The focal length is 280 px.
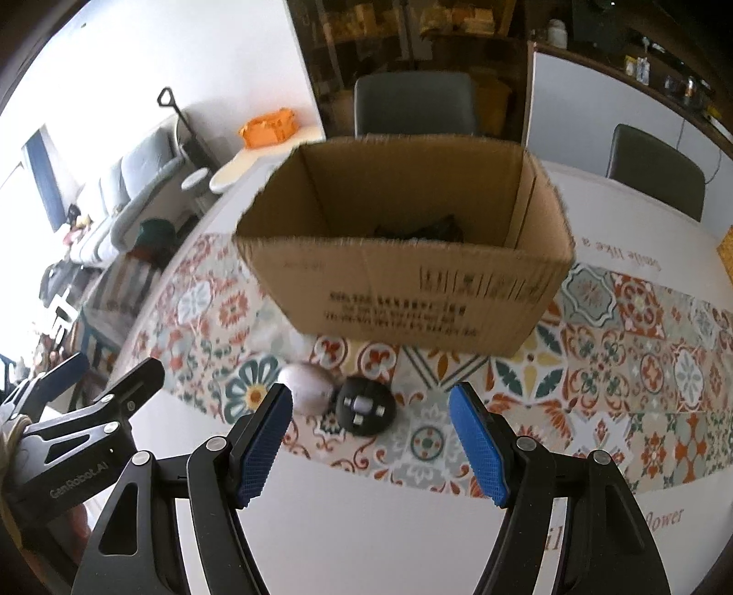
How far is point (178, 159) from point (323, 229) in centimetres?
190.2

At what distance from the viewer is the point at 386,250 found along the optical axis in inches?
6.27

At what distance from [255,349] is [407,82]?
827 mm

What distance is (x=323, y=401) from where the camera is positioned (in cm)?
24.4

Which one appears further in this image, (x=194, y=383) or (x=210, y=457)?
(x=194, y=383)

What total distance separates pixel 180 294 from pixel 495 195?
0.47 m

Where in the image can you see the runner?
(619, 348)

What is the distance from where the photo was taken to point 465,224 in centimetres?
29.5

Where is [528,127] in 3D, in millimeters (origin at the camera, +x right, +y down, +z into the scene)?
(541, -644, 699)

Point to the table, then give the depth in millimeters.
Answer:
(367, 527), 196 millimeters

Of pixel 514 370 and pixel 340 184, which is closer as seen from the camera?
pixel 514 370

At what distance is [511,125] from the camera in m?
0.84

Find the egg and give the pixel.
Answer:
(308, 388)

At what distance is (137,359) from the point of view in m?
0.33

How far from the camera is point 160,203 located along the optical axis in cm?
137.3

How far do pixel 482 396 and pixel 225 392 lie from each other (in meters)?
0.28

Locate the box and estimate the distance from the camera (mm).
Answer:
(412,274), 173 mm

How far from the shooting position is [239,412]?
0.886 feet

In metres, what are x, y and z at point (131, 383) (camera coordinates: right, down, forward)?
(-0.120, 0.035, 0.101)

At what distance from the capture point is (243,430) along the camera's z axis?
0.08m
